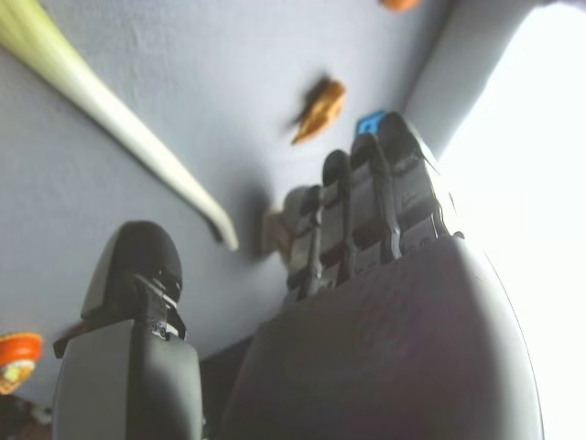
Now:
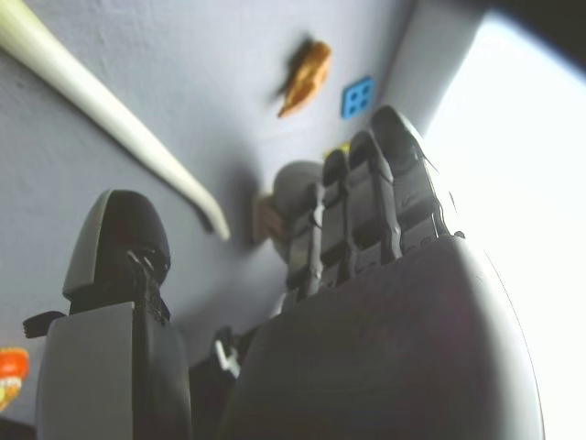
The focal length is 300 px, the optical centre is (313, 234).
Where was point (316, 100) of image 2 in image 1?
[329, 131]
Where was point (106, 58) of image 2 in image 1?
[137, 90]
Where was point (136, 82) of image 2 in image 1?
[162, 110]
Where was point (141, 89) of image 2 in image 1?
[166, 116]
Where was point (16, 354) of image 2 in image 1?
[32, 339]
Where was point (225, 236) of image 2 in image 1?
[234, 247]
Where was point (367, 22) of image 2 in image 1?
[384, 62]
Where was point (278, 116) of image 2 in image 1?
[292, 144]
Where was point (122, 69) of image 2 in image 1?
[150, 99]
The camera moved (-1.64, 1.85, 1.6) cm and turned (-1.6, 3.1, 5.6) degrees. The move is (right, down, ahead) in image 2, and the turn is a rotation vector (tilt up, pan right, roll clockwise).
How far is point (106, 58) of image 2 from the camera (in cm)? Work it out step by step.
In image 1: (137, 90)
Lens distortion: small
Without the rotation = (137, 90) rotated by (1.6, -3.1, -5.6) degrees = (97, 94)
Shift in y = 94 − 58 = 36 px
Pixels from centre = 94 − 234 = -140 px
Depth = (focal length × move down − pixels from centre × move ahead) / shift = (300 × 1.85 − (-140) × 1.6) / 36 = (555 − (-224)) / 36 = 779 / 36 = 21.6 cm
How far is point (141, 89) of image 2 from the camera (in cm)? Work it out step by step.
In image 1: (166, 116)
Lens distortion: small
Without the rotation = (166, 116) rotated by (1.6, -3.1, -5.6) degrees = (132, 119)
Shift in y = 119 − 89 = 30 px
Pixels from centre = 119 − 234 = -115 px
Depth = (focal length × move down − pixels from centre × move ahead) / shift = (300 × 1.85 − (-115) × 1.6) / 30 = (555 − (-184)) / 30 = 739 / 30 = 24.6 cm
